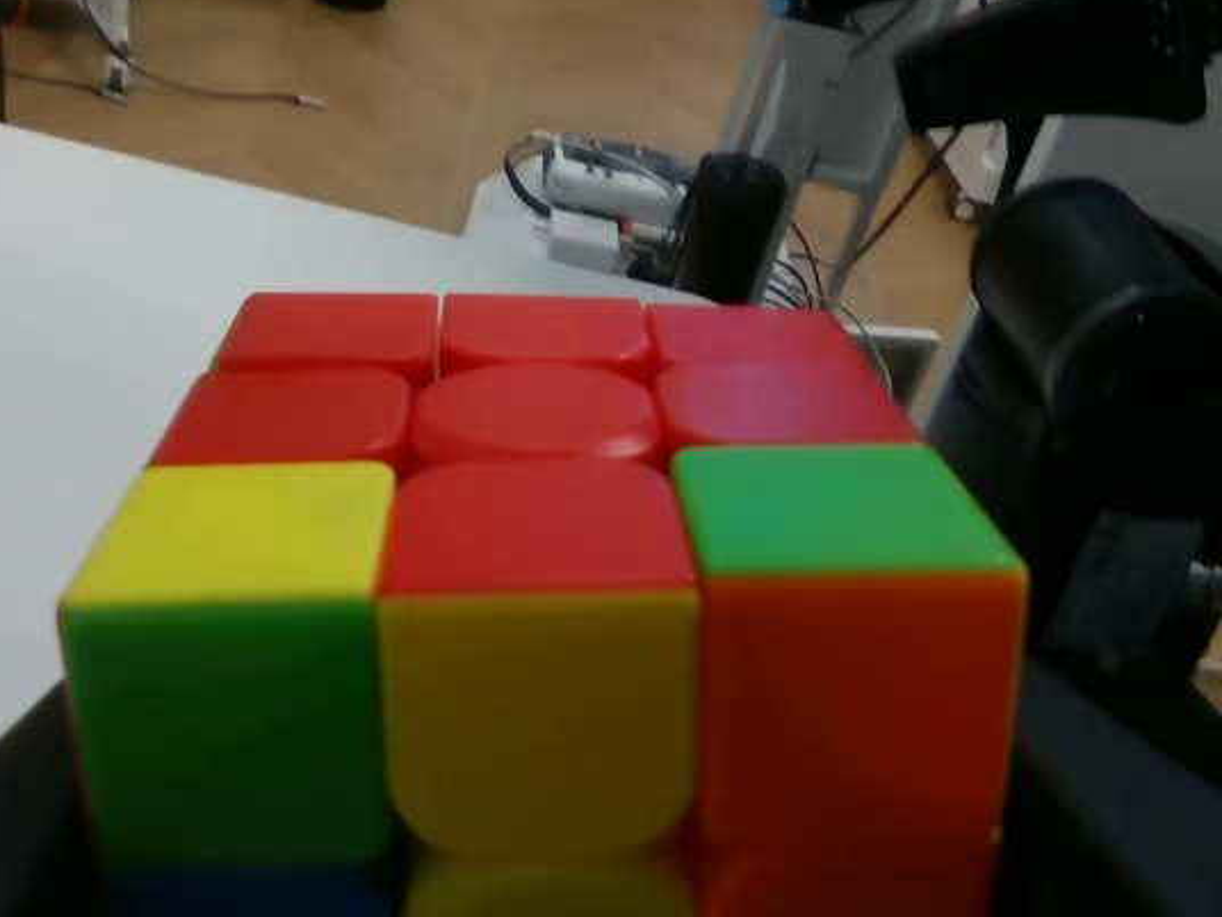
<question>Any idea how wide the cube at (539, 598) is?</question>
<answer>0.7 in</answer>
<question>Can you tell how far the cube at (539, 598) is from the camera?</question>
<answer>3.0 in</answer>
